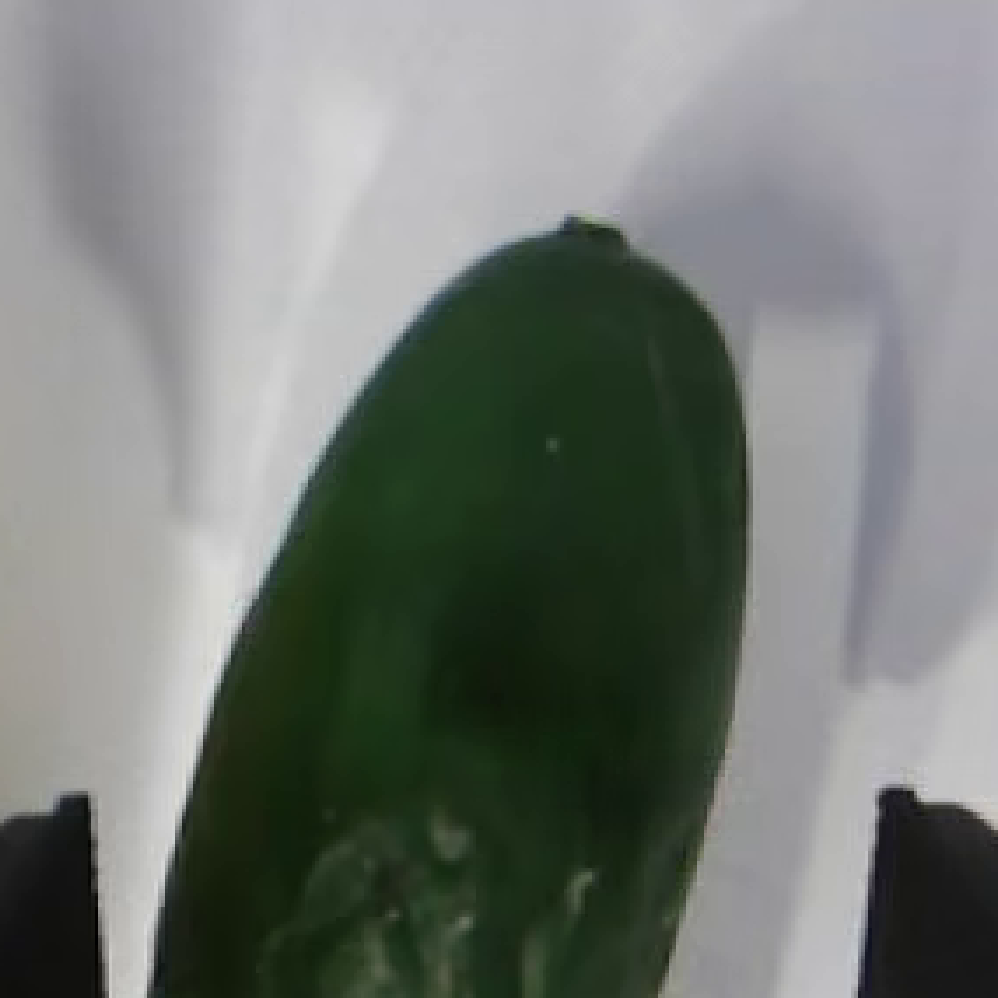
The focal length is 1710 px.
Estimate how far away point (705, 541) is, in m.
0.134
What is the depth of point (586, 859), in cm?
13.2
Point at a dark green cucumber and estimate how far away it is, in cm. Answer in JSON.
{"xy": [460, 758], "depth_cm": 12.7}
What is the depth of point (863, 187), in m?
0.147
